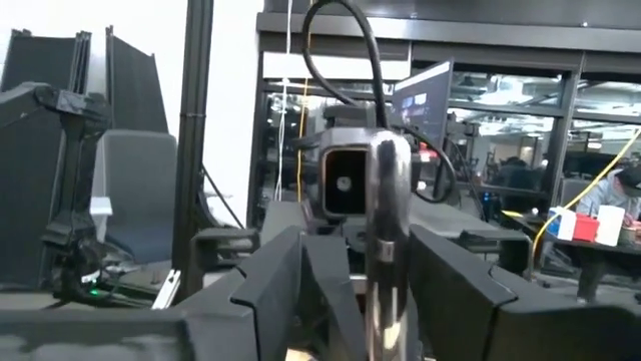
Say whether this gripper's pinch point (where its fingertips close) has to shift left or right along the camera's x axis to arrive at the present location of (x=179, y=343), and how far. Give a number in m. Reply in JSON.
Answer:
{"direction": "left", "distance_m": 0.027}

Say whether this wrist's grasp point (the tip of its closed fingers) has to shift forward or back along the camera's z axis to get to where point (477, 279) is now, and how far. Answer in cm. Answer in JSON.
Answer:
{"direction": "back", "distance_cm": 4.2}

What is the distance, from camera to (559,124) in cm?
345.4

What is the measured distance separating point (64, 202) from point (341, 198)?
671 mm

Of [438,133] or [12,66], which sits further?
[12,66]

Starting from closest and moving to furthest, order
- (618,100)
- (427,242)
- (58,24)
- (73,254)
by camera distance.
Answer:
1. (427,242)
2. (73,254)
3. (58,24)
4. (618,100)

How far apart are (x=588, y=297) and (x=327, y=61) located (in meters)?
3.388

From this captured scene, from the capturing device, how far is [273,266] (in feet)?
0.242

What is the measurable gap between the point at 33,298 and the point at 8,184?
2.613ft

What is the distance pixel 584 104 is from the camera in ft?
11.147

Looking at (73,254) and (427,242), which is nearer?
(427,242)

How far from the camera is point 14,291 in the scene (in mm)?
2164

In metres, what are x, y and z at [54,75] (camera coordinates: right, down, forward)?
(-1.756, -0.673, 2.063)

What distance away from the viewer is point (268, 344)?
0.067 metres

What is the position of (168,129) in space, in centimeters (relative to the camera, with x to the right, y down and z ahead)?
(-148.4, -47.3, 302.3)

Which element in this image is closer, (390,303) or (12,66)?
(390,303)

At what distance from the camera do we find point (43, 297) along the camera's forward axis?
2130 mm

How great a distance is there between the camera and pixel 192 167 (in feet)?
1.883

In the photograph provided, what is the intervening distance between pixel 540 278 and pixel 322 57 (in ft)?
10.888

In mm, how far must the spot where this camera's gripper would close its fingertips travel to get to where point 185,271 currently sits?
584

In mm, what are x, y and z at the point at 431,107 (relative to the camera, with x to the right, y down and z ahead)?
(354, -246, 1097)

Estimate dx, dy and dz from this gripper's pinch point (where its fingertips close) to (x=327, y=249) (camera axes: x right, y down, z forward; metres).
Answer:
(-0.010, 0.014, 0.045)

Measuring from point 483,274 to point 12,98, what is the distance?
2.335 feet

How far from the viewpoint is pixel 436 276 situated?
8.1cm

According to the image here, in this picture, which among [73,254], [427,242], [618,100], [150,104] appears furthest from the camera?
[618,100]

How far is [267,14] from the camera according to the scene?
12.362 ft

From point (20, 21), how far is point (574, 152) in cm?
491.8
